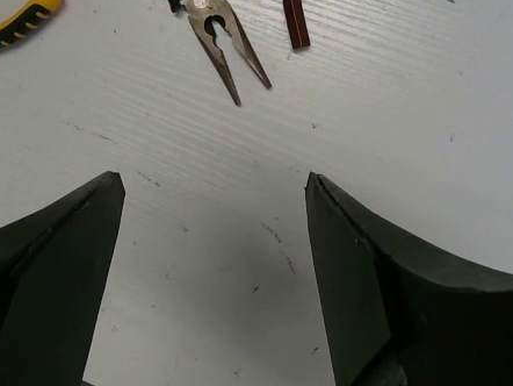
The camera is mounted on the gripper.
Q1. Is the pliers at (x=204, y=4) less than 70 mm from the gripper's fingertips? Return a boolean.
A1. False

